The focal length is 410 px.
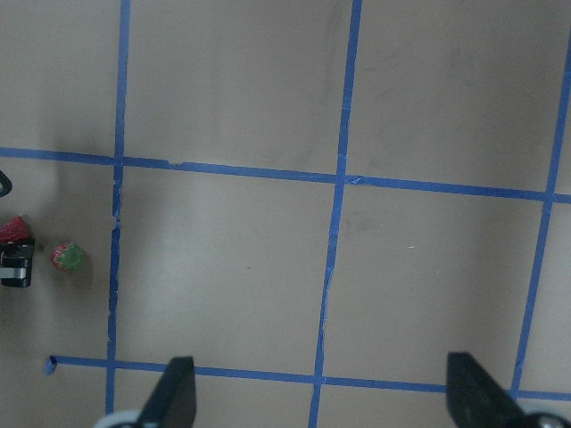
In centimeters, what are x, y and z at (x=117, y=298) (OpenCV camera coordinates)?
(-19.3, 9.4, 47.1)

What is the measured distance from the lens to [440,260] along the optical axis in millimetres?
469

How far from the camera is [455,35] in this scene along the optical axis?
0.44m

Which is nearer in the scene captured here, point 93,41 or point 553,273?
point 93,41

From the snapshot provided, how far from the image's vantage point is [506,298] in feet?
1.56

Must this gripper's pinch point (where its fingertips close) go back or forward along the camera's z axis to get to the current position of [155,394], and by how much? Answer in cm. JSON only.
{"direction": "back", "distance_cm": 4.1}

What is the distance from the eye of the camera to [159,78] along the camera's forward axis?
43.9cm

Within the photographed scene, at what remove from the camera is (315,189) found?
1.498ft

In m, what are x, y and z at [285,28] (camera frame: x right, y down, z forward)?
(-0.002, -0.196, 0.433)

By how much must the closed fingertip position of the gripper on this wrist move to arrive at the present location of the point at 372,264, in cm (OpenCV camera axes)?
(8.5, -0.2, 30.8)

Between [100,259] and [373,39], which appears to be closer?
[373,39]

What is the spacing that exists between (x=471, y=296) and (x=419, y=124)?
0.675 feet

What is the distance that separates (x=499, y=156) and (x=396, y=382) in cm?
28.4

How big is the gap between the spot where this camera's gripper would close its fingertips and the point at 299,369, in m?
0.35

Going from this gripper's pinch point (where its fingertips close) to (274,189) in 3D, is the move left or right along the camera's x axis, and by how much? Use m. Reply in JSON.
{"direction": "left", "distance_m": 0.026}

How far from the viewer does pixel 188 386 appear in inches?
5.42

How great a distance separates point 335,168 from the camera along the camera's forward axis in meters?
0.45

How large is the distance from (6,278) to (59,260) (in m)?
0.05

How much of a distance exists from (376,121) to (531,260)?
0.24m

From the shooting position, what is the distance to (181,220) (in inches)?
18.10

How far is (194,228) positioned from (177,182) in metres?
0.05

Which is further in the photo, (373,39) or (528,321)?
(528,321)

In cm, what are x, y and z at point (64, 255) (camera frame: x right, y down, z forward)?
(-23.4, 4.2, 43.6)

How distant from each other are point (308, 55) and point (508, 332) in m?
0.39

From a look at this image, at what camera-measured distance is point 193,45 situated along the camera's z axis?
1.426 feet
